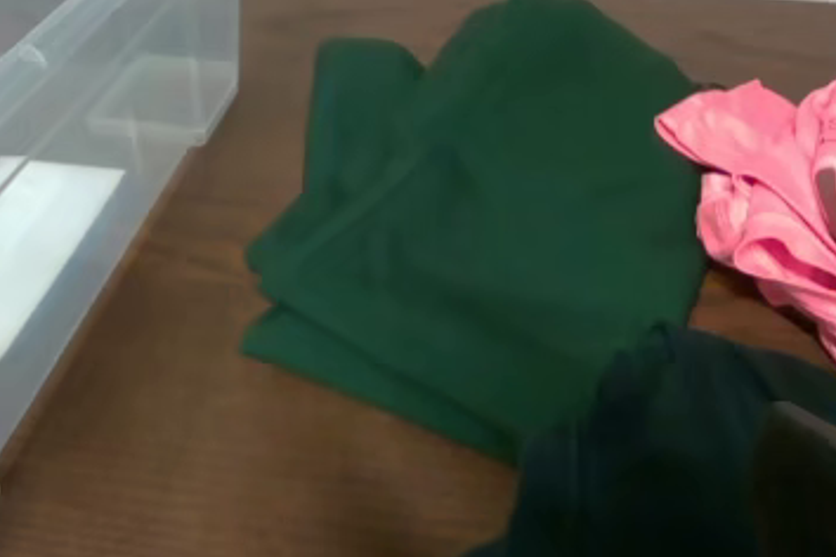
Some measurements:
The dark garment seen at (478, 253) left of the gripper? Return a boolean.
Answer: false
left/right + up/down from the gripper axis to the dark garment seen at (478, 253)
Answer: 44 mm to the right / 87 mm down
